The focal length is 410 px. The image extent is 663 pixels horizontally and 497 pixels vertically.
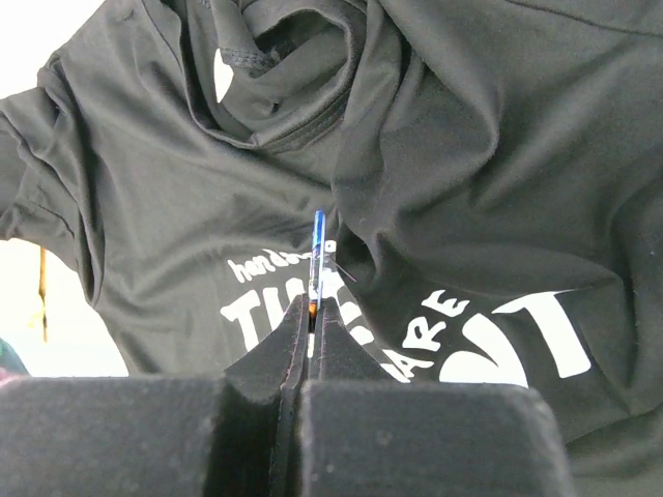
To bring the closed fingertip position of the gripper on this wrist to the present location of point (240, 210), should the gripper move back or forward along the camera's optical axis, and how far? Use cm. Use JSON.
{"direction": "forward", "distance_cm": 7.9}

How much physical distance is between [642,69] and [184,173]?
0.226 m

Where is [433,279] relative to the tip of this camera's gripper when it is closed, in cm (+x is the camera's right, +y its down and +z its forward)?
(4.1, -1.0, -0.9)

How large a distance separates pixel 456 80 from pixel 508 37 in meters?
0.025

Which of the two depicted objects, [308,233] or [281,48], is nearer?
[281,48]

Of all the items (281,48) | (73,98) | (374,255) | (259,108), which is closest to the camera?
(374,255)

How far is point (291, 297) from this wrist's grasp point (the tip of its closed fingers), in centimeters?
8.2

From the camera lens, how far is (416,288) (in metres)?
0.141

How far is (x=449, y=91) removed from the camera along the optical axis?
146 mm

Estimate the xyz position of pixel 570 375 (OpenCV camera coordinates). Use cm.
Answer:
(9.1, 4.7, 15.5)

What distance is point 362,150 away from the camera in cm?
15.0

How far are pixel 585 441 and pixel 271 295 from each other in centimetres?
16.5

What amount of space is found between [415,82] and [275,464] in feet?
0.439

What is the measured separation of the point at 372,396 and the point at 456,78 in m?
0.130

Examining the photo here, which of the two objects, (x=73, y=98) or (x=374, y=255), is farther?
(x=73, y=98)

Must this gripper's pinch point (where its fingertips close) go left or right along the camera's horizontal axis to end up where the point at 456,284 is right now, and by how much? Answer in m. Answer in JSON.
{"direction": "right", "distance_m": 0.049}

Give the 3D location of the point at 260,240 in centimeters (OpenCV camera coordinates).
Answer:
(-3.8, -0.7, 21.1)

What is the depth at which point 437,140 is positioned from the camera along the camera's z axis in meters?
0.144

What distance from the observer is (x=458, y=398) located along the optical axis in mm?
33

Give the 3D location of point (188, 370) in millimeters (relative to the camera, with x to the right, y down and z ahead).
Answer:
(-107, 86, 296)

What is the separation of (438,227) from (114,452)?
119 millimetres

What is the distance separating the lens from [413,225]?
0.421 feet

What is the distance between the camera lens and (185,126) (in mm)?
219

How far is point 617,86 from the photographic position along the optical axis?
0.414 ft

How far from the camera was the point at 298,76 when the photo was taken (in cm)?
16.3

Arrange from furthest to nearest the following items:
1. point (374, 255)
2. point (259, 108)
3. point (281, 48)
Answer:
1. point (259, 108)
2. point (281, 48)
3. point (374, 255)

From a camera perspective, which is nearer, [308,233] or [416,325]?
[416,325]
